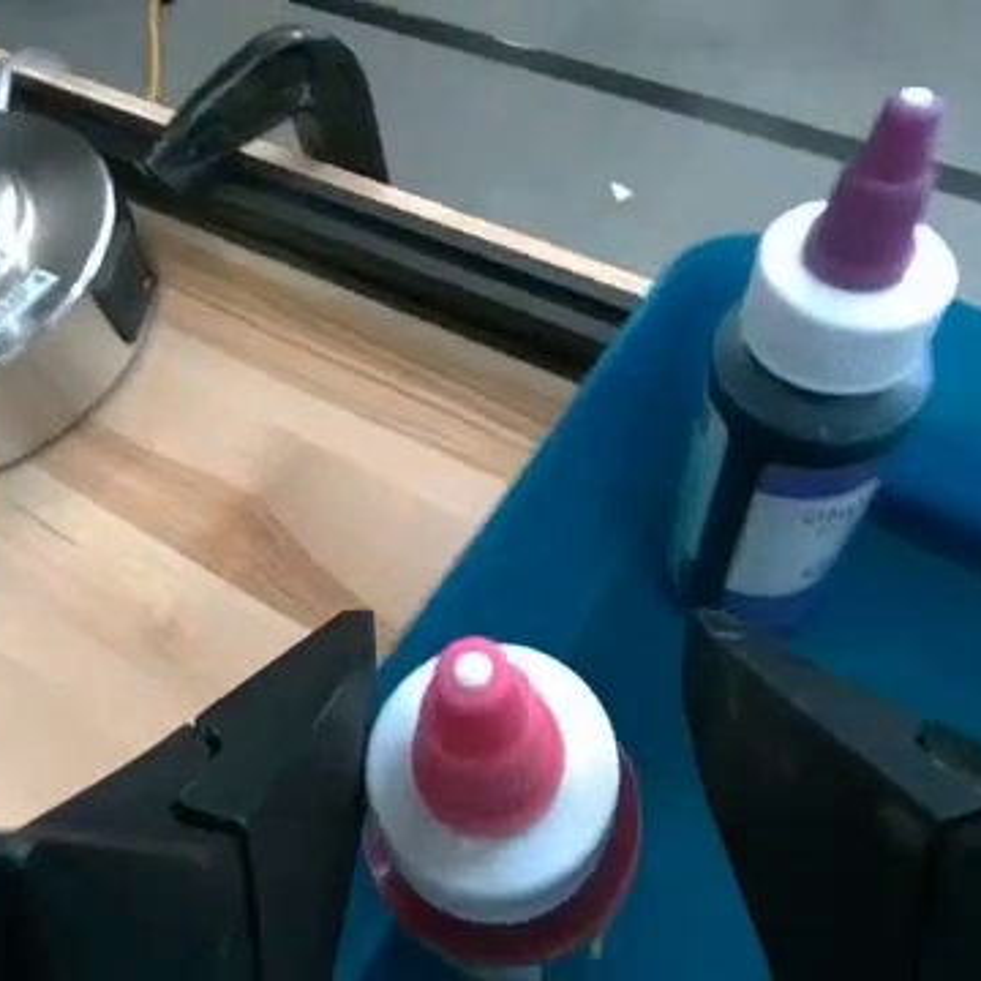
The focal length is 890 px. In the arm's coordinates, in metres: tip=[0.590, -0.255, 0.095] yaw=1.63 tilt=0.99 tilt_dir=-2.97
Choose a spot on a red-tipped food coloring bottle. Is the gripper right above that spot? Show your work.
Red-tipped food coloring bottle: at (494, 780)
Spot straight below the gripper: (575, 836)
Gap right in the picture ≈ -0.004 m
Gap up in the picture ≈ -0.022 m, ignoring height (the point only appears above the landing spot because of the viewpoint)
Picture right, in the arm's axes = (cos(yaw), sin(yaw)) = (cos(1.63), sin(1.63)) = (-0.059, 0.998)
Picture up, in the arm's axes = (-sin(yaw), cos(yaw)) = (-0.998, -0.059)
Move = gap right * picture right + gap up * picture up = -0.004 * (-0.059, 0.998) + (-0.022) * (-0.998, -0.059) = (0.022, -0.003) m
New position = tip + move = (0.590, -0.255) + (0.022, -0.003) = (0.612, -0.258) m
Length of the move = sqrt(0.022^2 + (-0.003)^2) = 0.022 m
Lined up (within 0.02 m)? 0.022 >= 0.02, so no
